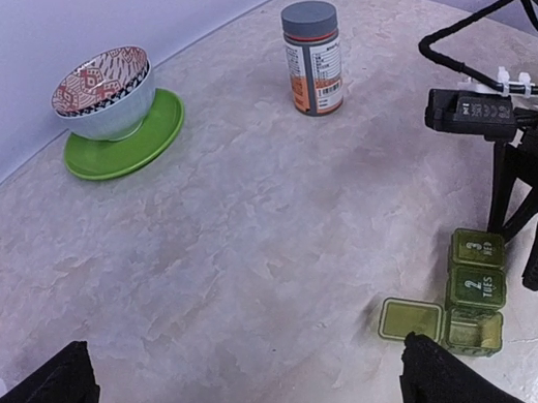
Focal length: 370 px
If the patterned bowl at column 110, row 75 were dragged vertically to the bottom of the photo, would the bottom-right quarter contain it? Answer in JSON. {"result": "no"}
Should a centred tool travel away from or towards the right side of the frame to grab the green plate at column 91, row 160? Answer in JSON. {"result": "away from"}
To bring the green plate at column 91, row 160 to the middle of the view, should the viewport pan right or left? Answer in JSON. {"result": "left"}
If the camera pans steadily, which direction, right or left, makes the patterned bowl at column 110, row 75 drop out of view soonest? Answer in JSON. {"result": "right"}
